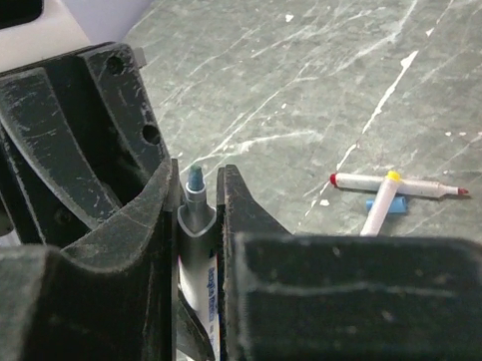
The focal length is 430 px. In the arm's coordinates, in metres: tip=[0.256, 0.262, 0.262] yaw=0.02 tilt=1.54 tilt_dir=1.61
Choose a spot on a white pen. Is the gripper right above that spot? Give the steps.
White pen: at (424, 188)
Spot straight below the gripper: (400, 324)
Gap right in the picture ≈ 0.045 m
Gap up in the picture ≈ 0.094 m
Picture right, in the arm's axes = (cos(yaw), sin(yaw)) = (cos(0.02), sin(0.02)) = (1.000, 0.020)
Picture up, in the arm's axes = (-sin(yaw), cos(yaw)) = (-0.020, 1.000)
Move = gap right × picture right + gap up × picture up = 0.045 × (1.000, 0.020) + 0.094 × (-0.020, 1.000) = (0.043, 0.095) m
New position = tip + move = (0.256, 0.262) + (0.043, 0.095) = (0.299, 0.357) m
Distance to move = √(0.043² + 0.095²) = 0.104 m
Lined up (within 0.02 m)? 0.104 ≥ 0.02, so no
